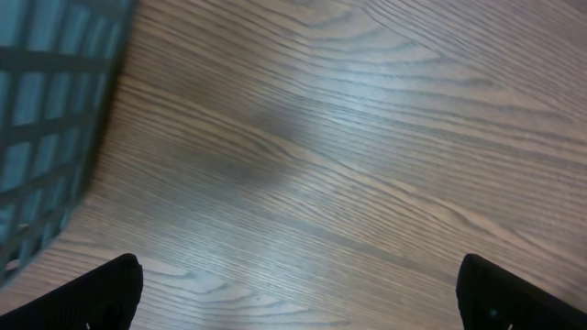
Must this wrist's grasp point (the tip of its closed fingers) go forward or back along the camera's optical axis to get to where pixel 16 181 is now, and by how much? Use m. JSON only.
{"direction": "forward", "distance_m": 0.058}

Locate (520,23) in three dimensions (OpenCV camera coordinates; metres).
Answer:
(0.198, -0.125, 0.259)

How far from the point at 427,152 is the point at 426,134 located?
0.059 feet

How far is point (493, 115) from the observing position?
0.278 meters

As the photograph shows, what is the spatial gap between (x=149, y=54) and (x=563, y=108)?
0.380m

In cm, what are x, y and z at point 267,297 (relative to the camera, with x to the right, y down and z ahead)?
(-2.9, 13.9, 31.4)

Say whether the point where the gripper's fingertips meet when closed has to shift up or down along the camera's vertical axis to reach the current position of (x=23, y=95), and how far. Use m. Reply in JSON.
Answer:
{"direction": "up", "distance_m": 0.066}

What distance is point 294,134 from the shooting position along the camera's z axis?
271 mm

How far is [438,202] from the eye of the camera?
11.70 inches

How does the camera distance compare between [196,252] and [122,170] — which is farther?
[196,252]

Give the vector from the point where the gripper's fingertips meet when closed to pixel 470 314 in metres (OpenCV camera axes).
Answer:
(0.050, 0.008, -0.012)

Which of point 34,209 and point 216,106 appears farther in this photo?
point 216,106

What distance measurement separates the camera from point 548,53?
0.267 m

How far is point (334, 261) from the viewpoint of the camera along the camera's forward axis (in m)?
0.307

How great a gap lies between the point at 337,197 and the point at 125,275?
22.2 centimetres

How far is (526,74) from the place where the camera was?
10.64 inches

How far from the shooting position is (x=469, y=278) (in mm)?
82

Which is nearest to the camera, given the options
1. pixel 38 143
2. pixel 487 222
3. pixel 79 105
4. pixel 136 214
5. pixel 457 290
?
pixel 457 290

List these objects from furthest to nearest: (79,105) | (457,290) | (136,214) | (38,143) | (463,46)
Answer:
(136,214), (463,46), (79,105), (38,143), (457,290)

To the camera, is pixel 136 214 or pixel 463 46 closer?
pixel 463 46

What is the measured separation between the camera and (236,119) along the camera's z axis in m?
0.265

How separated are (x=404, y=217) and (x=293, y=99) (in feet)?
0.526

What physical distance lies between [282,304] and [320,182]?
141 millimetres

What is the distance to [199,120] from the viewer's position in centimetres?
26.3

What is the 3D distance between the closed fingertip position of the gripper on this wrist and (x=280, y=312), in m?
0.256

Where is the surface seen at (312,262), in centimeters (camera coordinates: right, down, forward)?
(1.8, 9.9, 30.6)

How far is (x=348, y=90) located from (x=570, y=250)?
30.3cm
